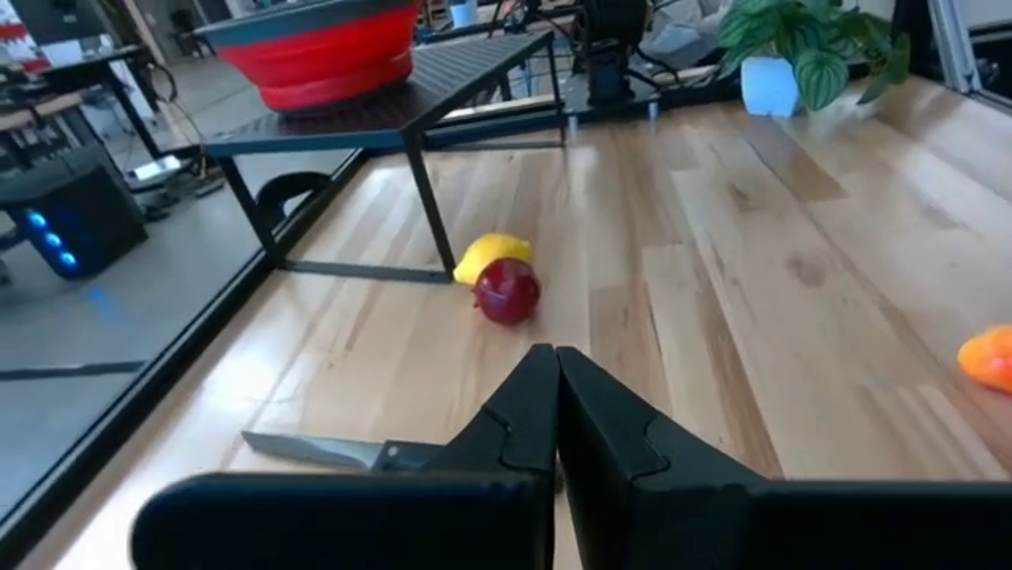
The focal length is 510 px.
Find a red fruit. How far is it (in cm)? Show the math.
Position in the image: (508, 287)
Edges: (492, 320), (522, 261)
Apparent span = √((522 - 492)² + (320 - 261)²) = 66 px
Physical span ≈ 4.8 cm
Distance = focal length × physical span / apparent span = 510 × 4.8 / 66 = 37.1 cm
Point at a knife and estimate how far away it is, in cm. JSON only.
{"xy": [391, 456], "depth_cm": 28.2}
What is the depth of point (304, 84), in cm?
41.7
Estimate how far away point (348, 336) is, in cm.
40.8
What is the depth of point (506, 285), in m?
0.358
